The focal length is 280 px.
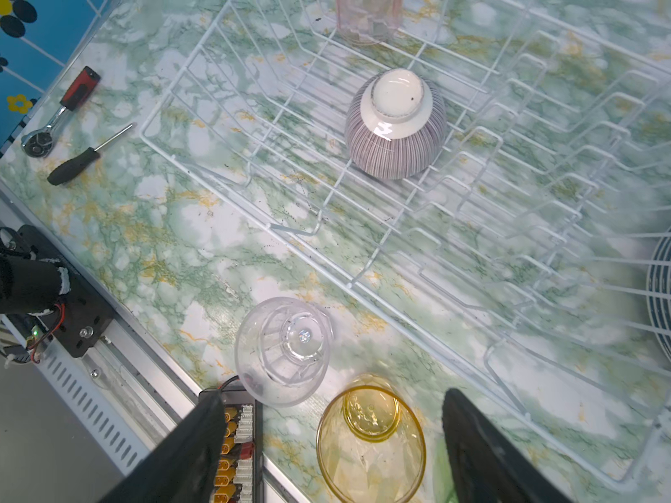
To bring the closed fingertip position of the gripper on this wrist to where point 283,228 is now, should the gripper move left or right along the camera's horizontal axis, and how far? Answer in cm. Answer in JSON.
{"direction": "left", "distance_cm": 6.0}

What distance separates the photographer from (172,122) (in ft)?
1.30

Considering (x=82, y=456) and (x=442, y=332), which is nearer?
(x=442, y=332)

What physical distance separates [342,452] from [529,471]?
0.29 meters

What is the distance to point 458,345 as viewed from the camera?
30.3 cm

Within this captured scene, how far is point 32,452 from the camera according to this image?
0.35m

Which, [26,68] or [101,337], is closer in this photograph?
[101,337]

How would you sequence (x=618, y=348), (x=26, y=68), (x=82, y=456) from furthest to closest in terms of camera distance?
(x=26, y=68) > (x=82, y=456) > (x=618, y=348)

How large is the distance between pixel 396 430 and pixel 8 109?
76.3cm

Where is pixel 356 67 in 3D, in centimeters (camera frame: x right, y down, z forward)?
(2.8, -22.9, 36.6)

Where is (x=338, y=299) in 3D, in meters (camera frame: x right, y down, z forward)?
(0.005, 0.052, 0.328)

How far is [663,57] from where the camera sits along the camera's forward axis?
31.2 cm

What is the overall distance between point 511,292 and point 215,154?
0.39m

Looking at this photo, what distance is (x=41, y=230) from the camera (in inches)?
15.80

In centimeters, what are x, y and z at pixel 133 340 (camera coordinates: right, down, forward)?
(-25.7, 10.6, 35.8)

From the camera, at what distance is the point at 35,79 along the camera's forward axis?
0.48 m

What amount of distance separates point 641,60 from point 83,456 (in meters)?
0.78

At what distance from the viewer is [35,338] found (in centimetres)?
36.7

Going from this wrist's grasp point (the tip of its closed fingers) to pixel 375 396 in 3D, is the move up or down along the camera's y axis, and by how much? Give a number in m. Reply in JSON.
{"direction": "down", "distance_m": 0.098}

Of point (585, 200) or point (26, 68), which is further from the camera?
point (26, 68)

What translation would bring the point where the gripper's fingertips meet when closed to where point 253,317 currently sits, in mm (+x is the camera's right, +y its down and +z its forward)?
(-87, 19, 214)

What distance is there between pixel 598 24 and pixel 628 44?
0.128 feet

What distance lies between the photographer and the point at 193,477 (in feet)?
0.27

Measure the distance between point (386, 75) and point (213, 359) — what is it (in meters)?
0.35

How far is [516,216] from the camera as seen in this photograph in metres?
0.31

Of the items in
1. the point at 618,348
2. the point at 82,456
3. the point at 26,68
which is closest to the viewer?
the point at 618,348

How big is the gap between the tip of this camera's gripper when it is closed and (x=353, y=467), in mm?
264
